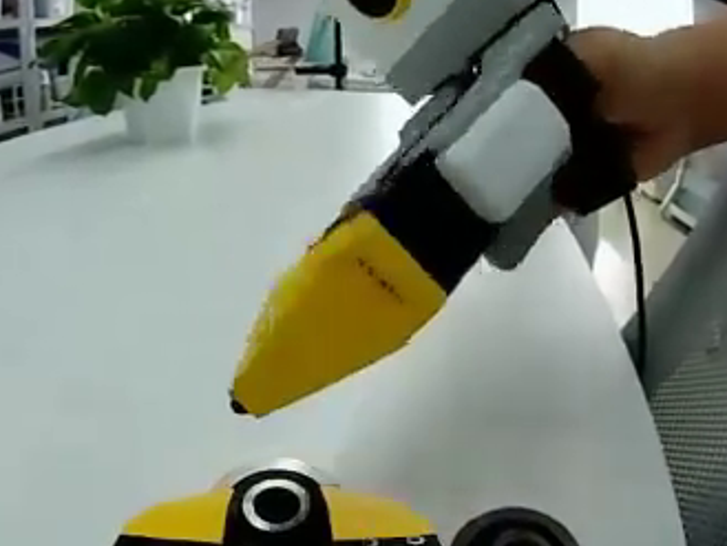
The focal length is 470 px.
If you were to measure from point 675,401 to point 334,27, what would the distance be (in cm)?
208.3

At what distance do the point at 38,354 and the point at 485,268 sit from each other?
28.5 centimetres

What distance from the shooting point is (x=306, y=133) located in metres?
0.805

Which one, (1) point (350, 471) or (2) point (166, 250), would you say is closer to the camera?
(1) point (350, 471)

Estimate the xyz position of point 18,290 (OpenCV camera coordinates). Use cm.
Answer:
(-22.6, 1.1, 24.8)

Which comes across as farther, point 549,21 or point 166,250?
point 166,250

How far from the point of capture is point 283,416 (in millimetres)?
179

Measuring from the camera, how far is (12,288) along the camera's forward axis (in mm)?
249

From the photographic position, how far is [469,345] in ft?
0.773

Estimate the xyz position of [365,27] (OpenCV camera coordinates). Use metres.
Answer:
(0.003, -0.088, 0.152)

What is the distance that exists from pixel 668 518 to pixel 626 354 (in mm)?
115

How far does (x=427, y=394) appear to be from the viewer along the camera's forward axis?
19.8 centimetres

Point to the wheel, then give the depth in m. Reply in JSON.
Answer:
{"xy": [272, 518], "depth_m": 0.113}

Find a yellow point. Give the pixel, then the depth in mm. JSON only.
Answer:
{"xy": [341, 312], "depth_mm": 88}

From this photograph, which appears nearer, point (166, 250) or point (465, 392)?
point (465, 392)

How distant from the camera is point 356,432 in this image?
0.175m

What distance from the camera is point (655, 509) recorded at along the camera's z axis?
0.138 m

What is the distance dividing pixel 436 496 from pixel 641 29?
627.2 centimetres

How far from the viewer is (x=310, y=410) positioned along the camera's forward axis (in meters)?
0.185
